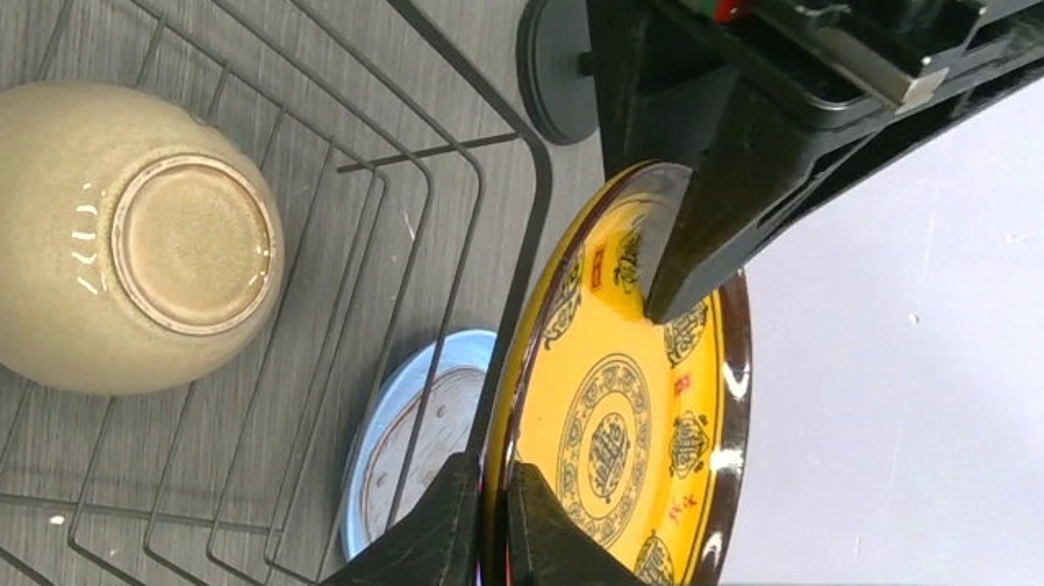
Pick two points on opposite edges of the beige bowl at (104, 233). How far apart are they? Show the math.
Physical size ≈ 10.0 cm
Edges: (102, 84), (102, 393)
Size in the image = 393 - 84 = 309 px
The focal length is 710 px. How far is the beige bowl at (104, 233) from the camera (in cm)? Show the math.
Distance from the camera = focal length × physical size / size in the image = 710 × 10.0 / 309 = 23.0 cm
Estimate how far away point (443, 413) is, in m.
0.466
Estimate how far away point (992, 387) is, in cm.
55.2
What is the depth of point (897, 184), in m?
0.592
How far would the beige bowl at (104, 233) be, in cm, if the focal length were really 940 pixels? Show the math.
Distance from the camera = focal length × physical size / size in the image = 940 × 10.0 / 309 = 30.4 cm
